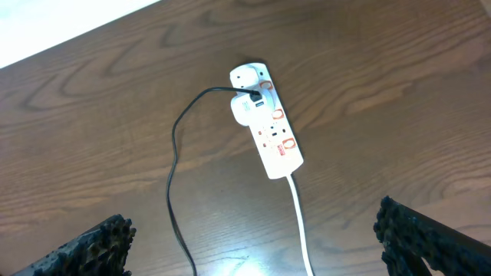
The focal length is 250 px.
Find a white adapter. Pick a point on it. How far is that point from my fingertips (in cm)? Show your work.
Where the fingertips would meet: pixel (242, 228), depth ≈ 9.5 cm
White adapter: pixel (259, 114), depth ≈ 40.2 cm
Forward = object depth - fingertip depth = 40.2 - 9.5 = 30.7 cm
Right of the fingertips ≈ 2.7 cm
Down from the fingertips ≈ -7.0 cm
Straight-line distance = √(forward² + right² + down²) = √(30.7² + 2.7² + (-7.0)²) = 31.6 cm
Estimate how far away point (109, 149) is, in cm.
49.1
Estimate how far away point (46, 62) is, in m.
0.531
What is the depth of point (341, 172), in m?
0.428
